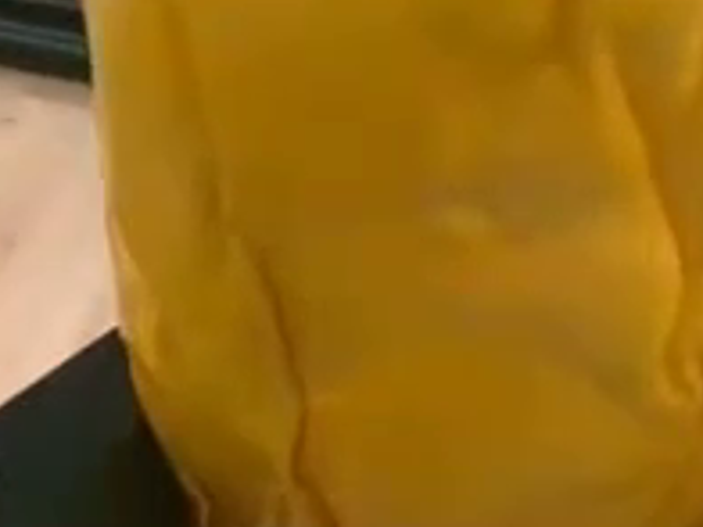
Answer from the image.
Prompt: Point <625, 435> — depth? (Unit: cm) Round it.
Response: roughly 7 cm

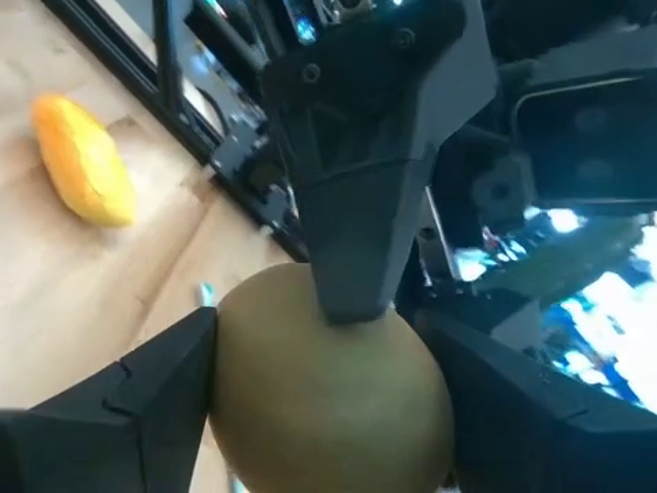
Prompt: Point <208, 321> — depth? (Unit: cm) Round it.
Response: roughly 9 cm

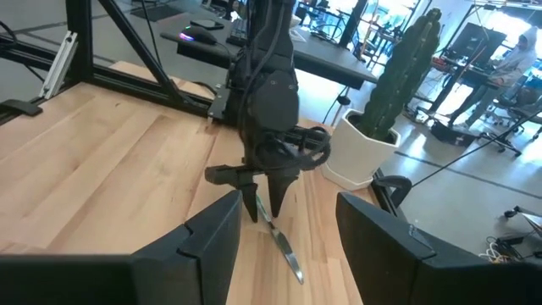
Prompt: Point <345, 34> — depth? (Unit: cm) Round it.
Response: roughly 135 cm

